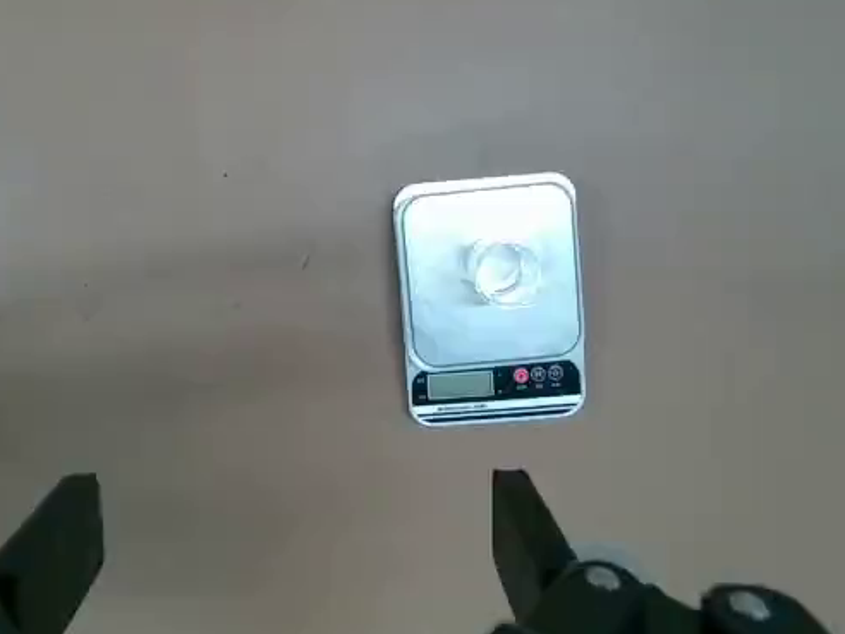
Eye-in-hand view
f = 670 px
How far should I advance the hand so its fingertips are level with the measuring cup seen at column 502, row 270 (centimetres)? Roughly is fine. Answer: 37 cm more.
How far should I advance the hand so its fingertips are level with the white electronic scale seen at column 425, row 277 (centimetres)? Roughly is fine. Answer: 38 cm more.
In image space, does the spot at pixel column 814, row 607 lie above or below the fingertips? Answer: In the image, the spot at pixel column 814, row 607 is below the fingertips.
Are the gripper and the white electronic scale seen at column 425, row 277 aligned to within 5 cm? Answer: No.
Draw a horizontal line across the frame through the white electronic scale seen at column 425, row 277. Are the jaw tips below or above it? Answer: In the frame, the jaw tips are below the white electronic scale seen at column 425, row 277.
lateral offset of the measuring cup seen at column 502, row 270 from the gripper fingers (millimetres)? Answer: Probably 136 mm right.
